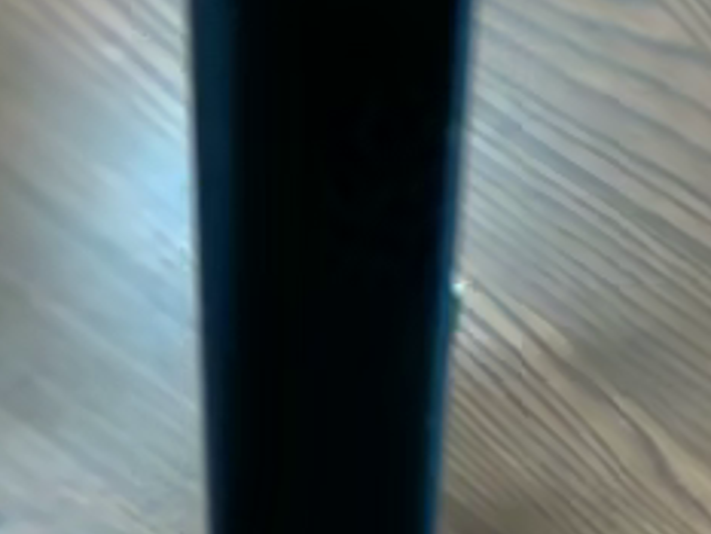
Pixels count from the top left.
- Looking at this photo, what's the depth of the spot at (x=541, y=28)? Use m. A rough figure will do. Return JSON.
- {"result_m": 0.35}
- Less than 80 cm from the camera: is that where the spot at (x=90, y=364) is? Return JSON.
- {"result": true}
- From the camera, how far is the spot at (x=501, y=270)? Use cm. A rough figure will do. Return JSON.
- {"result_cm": 36}
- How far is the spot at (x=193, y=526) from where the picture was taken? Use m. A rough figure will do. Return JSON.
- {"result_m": 0.34}
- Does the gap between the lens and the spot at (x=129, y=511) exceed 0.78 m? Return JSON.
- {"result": false}
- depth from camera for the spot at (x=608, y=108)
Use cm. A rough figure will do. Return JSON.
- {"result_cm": 37}
